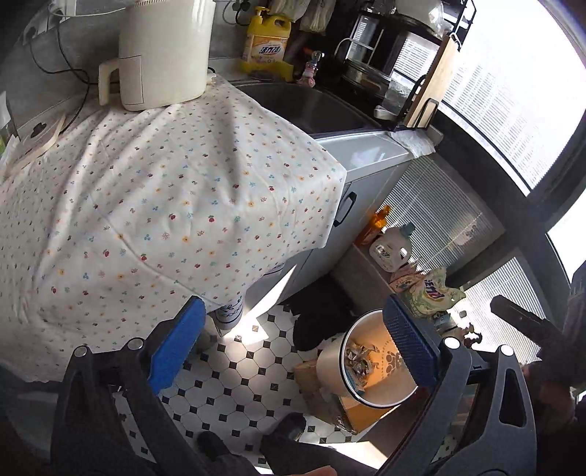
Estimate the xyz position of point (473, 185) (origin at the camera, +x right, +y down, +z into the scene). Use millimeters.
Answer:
(630, -172, 585)

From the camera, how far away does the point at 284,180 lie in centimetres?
30.5

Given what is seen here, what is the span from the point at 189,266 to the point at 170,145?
200 mm

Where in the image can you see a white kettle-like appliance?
(164, 51)

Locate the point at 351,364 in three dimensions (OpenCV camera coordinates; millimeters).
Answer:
(181, 403, 596)

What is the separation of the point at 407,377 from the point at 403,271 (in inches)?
20.28

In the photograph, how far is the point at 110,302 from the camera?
0.642 feet

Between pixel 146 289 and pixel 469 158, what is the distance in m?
0.912

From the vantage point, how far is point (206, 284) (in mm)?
302

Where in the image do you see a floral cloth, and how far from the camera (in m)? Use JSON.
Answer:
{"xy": [164, 204], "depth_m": 0.236}

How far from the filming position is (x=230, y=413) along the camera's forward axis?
76.8 centimetres

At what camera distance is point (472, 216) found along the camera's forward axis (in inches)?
24.92

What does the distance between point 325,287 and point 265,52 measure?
1.160 meters

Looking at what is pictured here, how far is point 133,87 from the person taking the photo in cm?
29.4

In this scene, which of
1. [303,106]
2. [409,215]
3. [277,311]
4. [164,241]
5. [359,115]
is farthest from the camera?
[277,311]

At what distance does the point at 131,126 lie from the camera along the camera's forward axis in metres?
0.316

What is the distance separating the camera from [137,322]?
0.827ft

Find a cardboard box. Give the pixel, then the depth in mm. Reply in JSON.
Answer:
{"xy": [361, 412], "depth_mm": 550}

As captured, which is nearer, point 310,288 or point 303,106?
point 303,106

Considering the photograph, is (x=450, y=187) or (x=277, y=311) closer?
(x=450, y=187)
